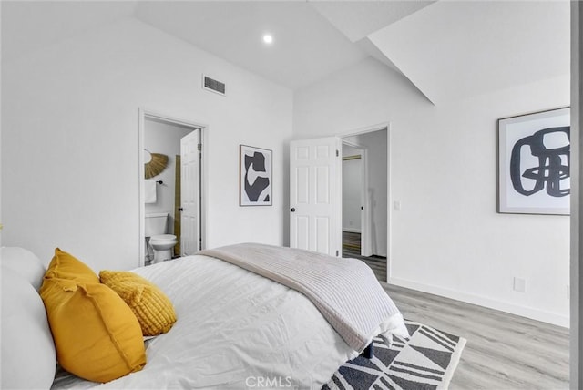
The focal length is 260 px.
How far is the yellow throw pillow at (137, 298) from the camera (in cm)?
106.5
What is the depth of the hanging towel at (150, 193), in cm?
434.4
